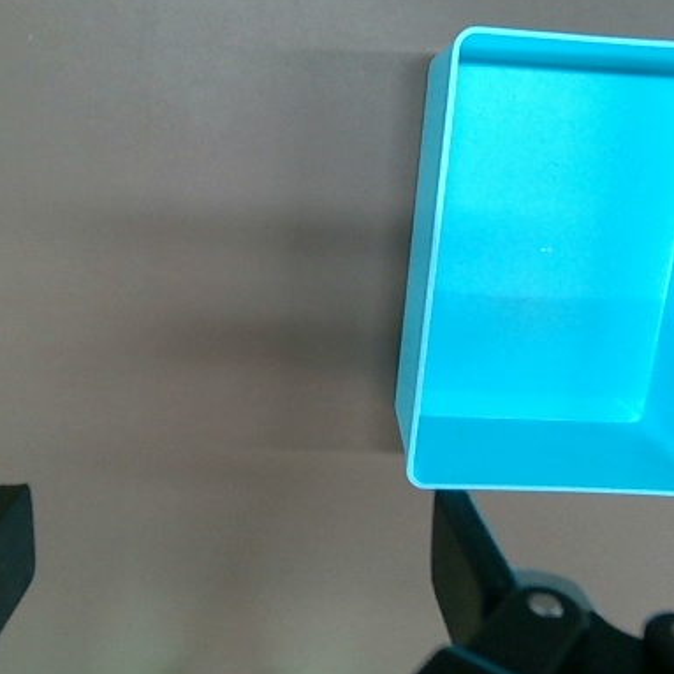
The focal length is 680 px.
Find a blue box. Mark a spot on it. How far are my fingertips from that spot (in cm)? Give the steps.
Where the fingertips would meet: pixel (239, 507), depth ≈ 16.4 cm
Blue box: pixel (606, 182), depth ≈ 52.6 cm
Forward = object depth - fingertip depth = 52.6 - 16.4 = 36.2 cm
Right of the fingertips ≈ 26.1 cm
Down from the fingertips ≈ -12.0 cm
Straight-line distance = sqrt(forward^2 + right^2 + down^2) = sqrt(36.2^2 + 26.1^2 + (-12.0)^2) = 46.2 cm
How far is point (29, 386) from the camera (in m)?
0.568
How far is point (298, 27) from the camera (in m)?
0.507
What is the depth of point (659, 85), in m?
0.511
